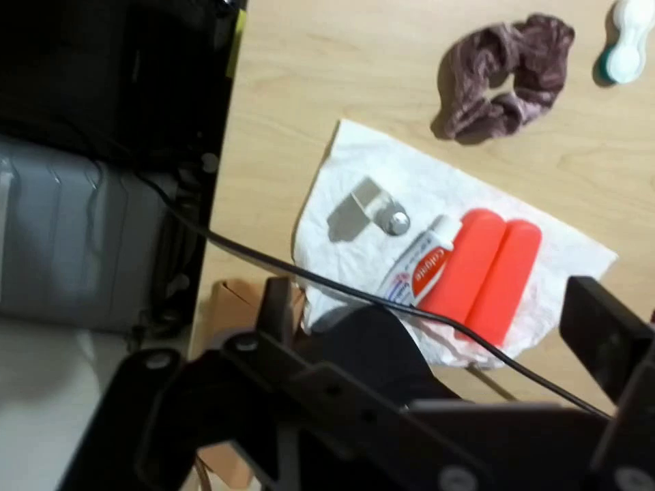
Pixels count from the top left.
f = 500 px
estimated depth of the spot at pixel (116,350): 103.9 centimetres.
the spot at pixel (61,420) / the spot at pixel (116,350) distance: 20.8 centimetres.
the spot at pixel (187,194) depth value: 97.7 centimetres.
camera-to-spot at pixel (606,65) distance: 38.4 centimetres.
viewer distance to the spot at pixel (61,420): 84.7 centimetres.
the spot at pixel (379,28) range from camera: 35.8 centimetres.
